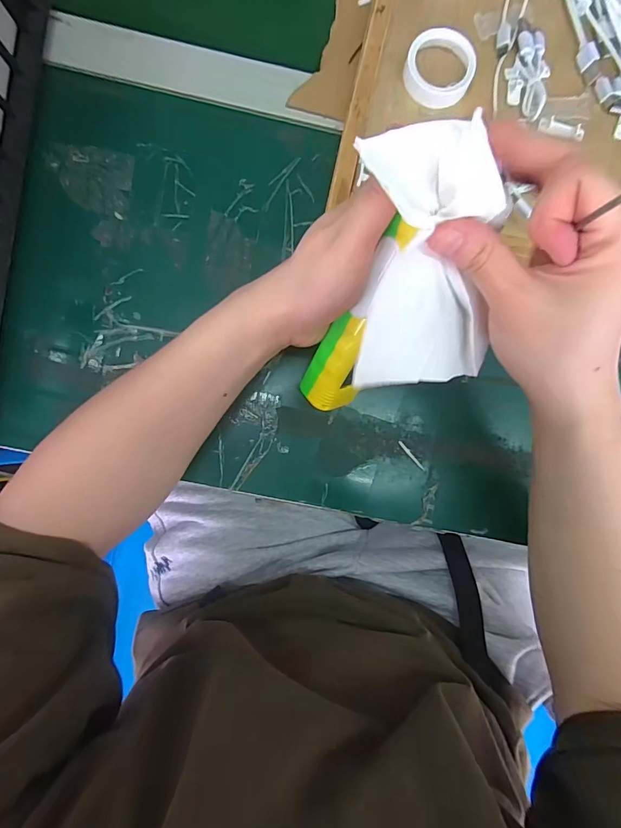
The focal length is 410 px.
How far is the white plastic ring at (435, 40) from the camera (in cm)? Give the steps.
Opposite edges: (439, 27), (439, 110)
Physical size ≈ 6.4 cm
Size in the image = 110 − 27 = 83 px
Distance = focal length × physical size / size in the image = 410 × 6.4 / 83 = 31.6 cm
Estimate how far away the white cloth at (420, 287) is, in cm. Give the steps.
Opposite edges: (436, 120), (432, 382)
Physical size ≈ 12.8 cm
Size in the image = √((436 − 432)² + (382 − 120)²) = 262 px
Distance = focal length × physical size / size in the image = 410 × 12.8 / 262 = 20.0 cm
